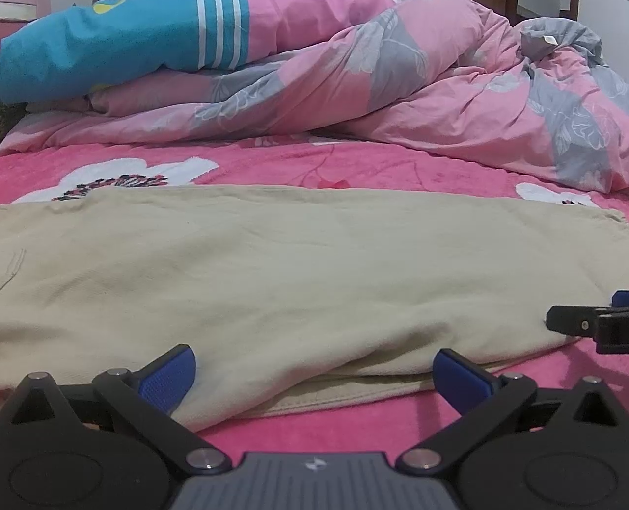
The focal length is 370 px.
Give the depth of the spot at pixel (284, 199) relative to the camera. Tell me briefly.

Depth: 32.2cm.

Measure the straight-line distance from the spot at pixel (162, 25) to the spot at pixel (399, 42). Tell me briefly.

Estimated: 37.7cm.

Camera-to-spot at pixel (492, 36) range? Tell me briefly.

67.4cm, roughly.

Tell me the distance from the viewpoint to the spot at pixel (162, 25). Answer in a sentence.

The spot at pixel (162, 25) sits about 40.1cm away.

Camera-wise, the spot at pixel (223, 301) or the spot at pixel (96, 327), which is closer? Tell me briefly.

The spot at pixel (96, 327), I think.

